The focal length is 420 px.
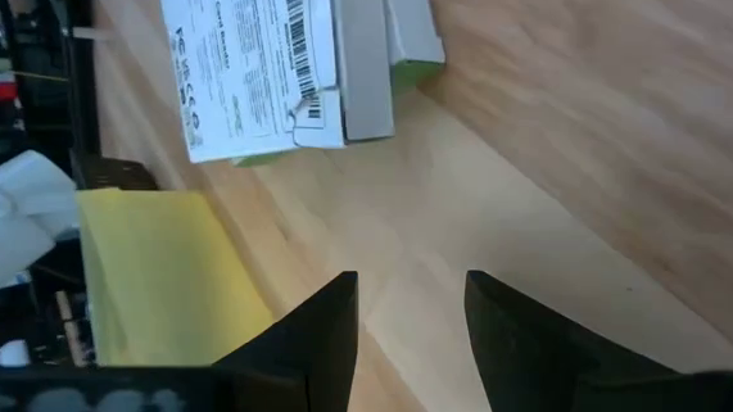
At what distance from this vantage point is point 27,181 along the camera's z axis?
446 mm

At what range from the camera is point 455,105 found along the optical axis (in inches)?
4.36

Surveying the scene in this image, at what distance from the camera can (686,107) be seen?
0.07 meters

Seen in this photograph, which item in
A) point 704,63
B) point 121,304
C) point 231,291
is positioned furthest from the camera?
point 231,291

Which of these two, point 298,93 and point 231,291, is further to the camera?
point 231,291

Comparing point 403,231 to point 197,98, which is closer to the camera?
point 403,231

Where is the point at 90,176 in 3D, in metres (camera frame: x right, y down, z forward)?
(-0.221, -0.023, 0.336)

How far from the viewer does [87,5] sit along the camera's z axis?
462mm

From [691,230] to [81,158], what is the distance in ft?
1.35

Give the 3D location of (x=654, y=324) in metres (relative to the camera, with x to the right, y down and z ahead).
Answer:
(0.058, 0.024, 0.081)

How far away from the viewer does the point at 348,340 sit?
3.39 inches

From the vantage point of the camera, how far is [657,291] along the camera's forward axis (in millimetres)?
80

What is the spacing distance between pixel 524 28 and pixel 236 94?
3.40 inches

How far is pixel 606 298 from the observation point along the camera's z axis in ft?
0.29

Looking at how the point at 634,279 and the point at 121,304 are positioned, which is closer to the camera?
the point at 634,279

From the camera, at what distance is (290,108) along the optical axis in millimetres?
111

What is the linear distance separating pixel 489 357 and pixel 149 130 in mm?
357

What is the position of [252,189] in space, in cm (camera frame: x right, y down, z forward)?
(-5.9, -0.9, 21.8)

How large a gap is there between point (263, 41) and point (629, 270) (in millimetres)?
105

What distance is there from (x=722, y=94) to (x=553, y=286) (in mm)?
50

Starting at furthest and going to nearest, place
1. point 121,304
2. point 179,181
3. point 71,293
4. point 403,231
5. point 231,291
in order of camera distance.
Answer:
point 71,293 → point 179,181 → point 231,291 → point 121,304 → point 403,231

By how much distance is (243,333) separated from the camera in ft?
0.70
